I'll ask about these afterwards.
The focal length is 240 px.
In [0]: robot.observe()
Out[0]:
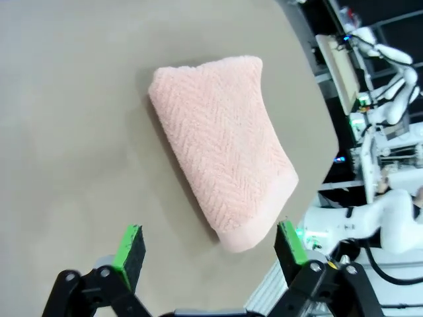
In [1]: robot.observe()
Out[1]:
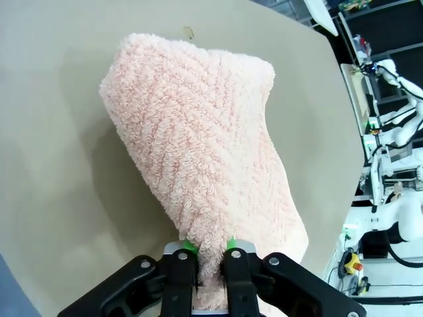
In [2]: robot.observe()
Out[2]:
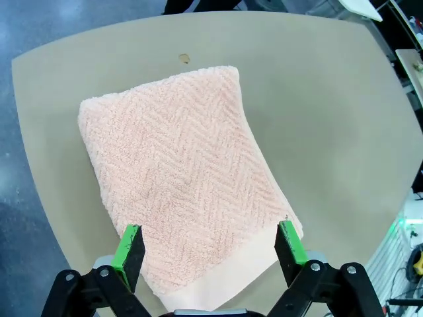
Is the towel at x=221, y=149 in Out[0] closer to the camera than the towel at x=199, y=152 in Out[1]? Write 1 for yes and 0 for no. 0
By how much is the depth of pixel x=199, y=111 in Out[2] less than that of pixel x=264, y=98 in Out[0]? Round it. 24cm.
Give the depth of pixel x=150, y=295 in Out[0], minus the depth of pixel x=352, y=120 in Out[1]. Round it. -62cm.
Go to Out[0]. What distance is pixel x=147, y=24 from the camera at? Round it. 31cm.
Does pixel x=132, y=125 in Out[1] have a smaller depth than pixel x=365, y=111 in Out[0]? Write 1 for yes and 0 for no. 1
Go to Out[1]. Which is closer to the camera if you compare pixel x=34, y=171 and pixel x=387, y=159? Pixel x=34, y=171.
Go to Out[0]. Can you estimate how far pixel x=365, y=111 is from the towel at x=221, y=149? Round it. 170cm.
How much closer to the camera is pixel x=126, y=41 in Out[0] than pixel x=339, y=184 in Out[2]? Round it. 13cm.
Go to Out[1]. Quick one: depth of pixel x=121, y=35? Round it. 20cm.
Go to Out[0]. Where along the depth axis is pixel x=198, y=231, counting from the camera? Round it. 32cm.
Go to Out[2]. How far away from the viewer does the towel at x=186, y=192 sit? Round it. 25cm.
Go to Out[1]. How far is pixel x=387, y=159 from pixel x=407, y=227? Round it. 233cm.
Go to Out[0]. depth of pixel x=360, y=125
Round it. 153cm.
